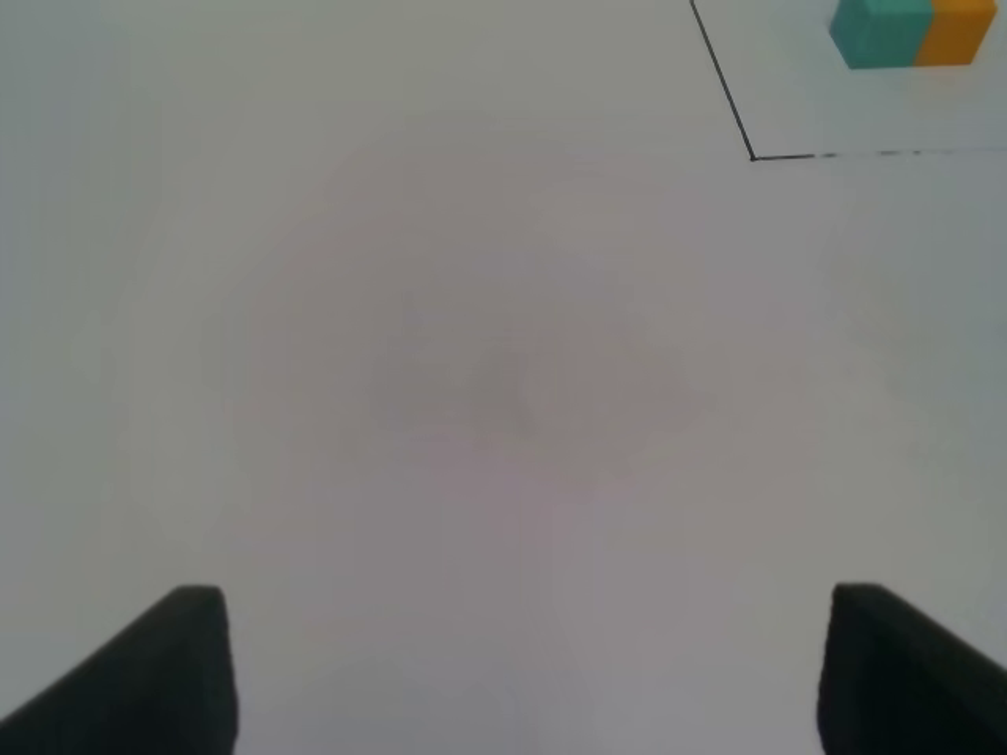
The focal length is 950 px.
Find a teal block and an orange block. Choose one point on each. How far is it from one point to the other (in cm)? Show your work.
Teal block: at (875, 32), depth ≈ 53.9 cm
Orange block: at (960, 24), depth ≈ 54.0 cm
Difference in the image plane ≈ 4.8 cm
Depth difference = 54.0 − 53.9 = 0.1 cm
Total distance = √(difference in the image plane² + depth difference²) = √(4.8² + 0.1²) = 4.8 cm
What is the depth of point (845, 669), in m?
0.11
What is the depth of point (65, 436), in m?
0.39
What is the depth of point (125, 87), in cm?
51.9
